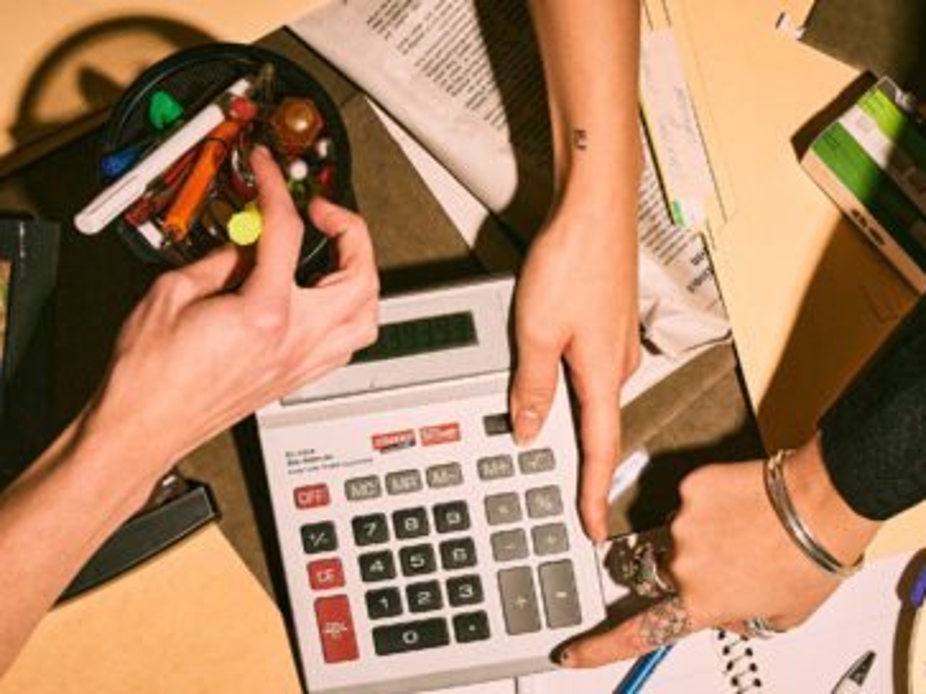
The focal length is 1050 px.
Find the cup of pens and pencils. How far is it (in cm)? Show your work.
Pixel: (210, 154)
Endpoints: (75, 218), (338, 113)
Size in the image = sqrt((338 - 75)^2 + (218 - 113)^2) = 283 px
Real size: about 13.0 cm
Distance = focal length * real size / size in the image = 1050 * 13.0 / 283 = 48.2 cm
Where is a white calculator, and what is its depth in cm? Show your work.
Pixel: (424, 509)
Endpoints: (419, 294), (434, 687)
Size in the image = sqrt((434 - 419)^2 + (687 - 294)^2) = 393 px
Real size: about 19.6 cm
Distance = focal length * real size / size in the image = 1050 * 19.6 / 393 = 52.4 cm
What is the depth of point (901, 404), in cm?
46.1
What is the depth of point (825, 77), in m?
0.576
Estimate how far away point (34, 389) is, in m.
0.541
